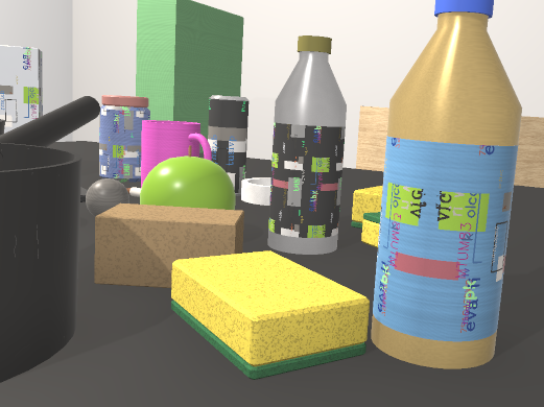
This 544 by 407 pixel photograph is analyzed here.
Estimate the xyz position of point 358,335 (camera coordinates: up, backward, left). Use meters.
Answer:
(-0.070, -0.313, -0.046)

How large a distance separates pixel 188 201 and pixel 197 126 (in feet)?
1.050

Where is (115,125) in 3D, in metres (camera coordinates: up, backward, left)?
(0.112, -0.871, 0.224)

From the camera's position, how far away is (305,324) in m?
0.294

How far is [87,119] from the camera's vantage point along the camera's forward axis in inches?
20.41

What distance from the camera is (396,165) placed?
307 mm

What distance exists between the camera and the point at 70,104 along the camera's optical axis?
1.656ft

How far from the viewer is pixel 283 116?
1.684 feet

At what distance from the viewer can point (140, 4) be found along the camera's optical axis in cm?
193.9

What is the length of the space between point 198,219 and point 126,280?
0.064 meters

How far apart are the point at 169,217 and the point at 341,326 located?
16.3cm

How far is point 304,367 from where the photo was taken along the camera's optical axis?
0.980 ft

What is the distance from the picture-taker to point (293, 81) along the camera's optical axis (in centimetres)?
51.3

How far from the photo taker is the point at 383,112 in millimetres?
2179

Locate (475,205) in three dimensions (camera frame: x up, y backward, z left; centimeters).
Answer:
(-0.1, -29.0, -10.1)

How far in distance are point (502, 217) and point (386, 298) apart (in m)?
0.074
